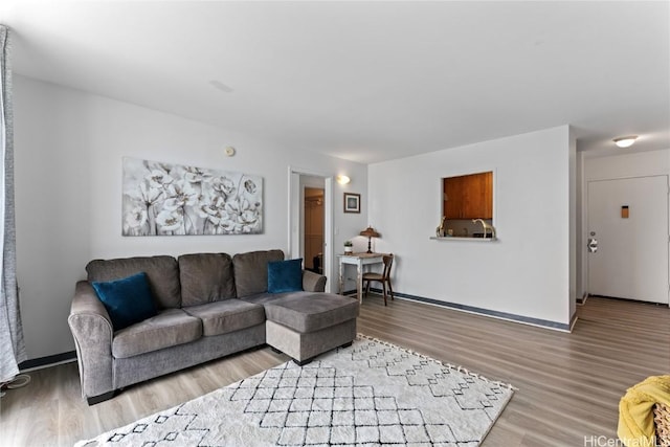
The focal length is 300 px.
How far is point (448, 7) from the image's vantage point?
1.70 metres

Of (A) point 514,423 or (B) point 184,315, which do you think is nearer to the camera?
(A) point 514,423

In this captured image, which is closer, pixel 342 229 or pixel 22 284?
pixel 22 284

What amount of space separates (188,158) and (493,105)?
3334mm

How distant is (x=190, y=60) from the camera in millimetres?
2264

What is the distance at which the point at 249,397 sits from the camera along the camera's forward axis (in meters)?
2.19

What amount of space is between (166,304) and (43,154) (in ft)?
5.55

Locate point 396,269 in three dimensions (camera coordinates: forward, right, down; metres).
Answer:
(5.45, 1.10, 0.83)

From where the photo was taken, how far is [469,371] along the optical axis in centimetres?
259

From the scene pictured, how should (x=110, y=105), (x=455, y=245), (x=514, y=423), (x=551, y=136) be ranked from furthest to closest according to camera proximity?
(x=455, y=245)
(x=551, y=136)
(x=110, y=105)
(x=514, y=423)

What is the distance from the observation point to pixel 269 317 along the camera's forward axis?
3.00m

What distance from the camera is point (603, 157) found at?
5.38 metres

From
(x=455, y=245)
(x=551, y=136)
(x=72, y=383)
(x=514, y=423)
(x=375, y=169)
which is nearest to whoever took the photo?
(x=514, y=423)

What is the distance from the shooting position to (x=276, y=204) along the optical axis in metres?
4.33

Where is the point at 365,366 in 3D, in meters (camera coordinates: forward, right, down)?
(2.67, 0.27, 1.26)

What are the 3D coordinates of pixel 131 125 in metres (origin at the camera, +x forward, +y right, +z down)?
(3.12, -2.09, -1.01)

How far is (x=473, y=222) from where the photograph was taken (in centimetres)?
548

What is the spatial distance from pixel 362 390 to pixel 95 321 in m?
1.95

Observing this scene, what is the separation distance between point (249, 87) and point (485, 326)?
3.83 metres

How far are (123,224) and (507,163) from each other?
15.3ft

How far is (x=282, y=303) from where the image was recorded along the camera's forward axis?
9.94ft

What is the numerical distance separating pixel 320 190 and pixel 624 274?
5956 mm

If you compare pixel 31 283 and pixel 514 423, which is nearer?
pixel 514 423
